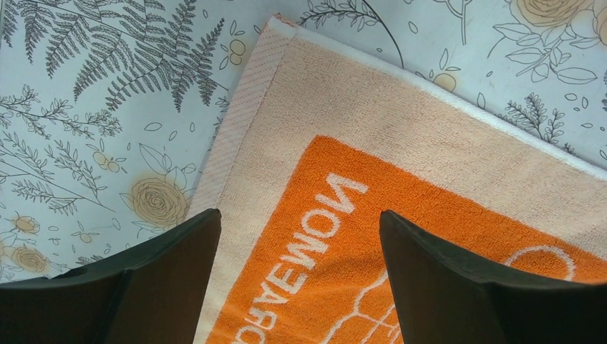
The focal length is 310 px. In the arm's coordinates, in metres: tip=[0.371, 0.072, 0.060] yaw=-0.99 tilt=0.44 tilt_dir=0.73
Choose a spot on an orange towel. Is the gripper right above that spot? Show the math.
Orange towel: pixel (351, 142)
Spot straight below the gripper: (307, 168)
Gap right in the image ≈ 0.027 m
Gap up in the image ≈ 0.018 m
Image right, in the arm's axes = (cos(yaw), sin(yaw)) = (cos(-0.99), sin(-0.99)) = (0.549, -0.836)
Image up, in the arm's axes = (-sin(yaw), cos(yaw)) = (0.836, 0.549)
Move = gap right * image right + gap up * image up = 0.027 * (0.549, -0.836) + 0.018 * (0.836, 0.549) = (0.030, -0.013) m
Goal = tip + move = (0.371, 0.072) + (0.030, -0.013) = (0.401, 0.059) m
Distance to move = sqrt(0.030^2 + (-0.013)^2) = 0.033 m
Lined up (within 0.02 m)? 0.033 >= 0.02, so no
